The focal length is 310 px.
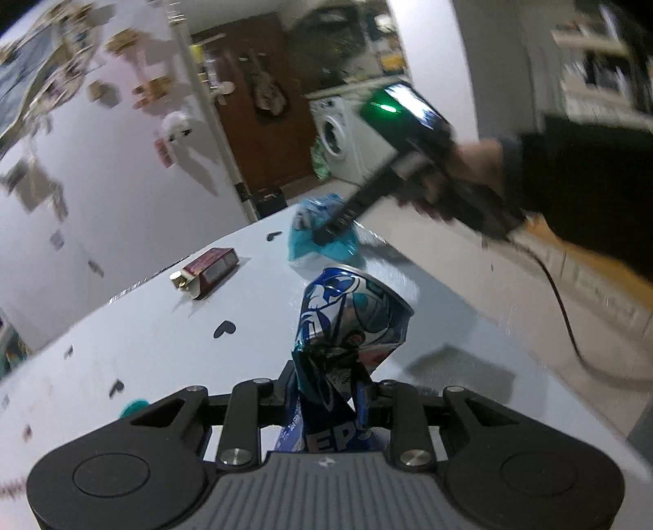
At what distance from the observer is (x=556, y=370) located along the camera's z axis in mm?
862

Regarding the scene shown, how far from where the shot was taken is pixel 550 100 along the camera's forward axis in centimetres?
101.0

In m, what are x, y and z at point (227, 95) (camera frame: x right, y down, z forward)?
(-0.944, -1.955, 2.365)

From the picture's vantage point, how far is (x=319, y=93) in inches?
90.05

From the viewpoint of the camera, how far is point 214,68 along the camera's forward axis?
2.159 meters

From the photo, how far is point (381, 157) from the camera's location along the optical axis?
2.084 metres

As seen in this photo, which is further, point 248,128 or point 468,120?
point 248,128

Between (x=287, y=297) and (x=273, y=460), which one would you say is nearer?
(x=273, y=460)

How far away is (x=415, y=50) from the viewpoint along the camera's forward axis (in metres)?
1.113

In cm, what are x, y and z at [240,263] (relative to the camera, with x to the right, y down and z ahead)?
(-12.2, -4.9, 42.5)

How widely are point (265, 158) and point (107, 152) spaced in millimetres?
2356

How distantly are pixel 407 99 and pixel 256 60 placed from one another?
3122 millimetres

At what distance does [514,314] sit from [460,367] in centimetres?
115.9

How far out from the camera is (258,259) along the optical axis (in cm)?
42.1

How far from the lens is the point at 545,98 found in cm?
101.6

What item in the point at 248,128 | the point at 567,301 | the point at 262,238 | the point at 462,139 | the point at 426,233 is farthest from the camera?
the point at 248,128

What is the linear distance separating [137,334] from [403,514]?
1.400ft

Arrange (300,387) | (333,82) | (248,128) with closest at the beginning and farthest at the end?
(300,387)
(333,82)
(248,128)

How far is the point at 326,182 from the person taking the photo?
9.630 feet

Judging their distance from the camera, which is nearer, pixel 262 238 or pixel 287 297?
pixel 287 297

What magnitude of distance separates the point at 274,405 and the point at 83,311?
1.243 meters

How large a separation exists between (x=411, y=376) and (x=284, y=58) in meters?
3.344

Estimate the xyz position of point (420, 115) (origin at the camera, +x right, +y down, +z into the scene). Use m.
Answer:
(0.075, -0.144, 0.201)
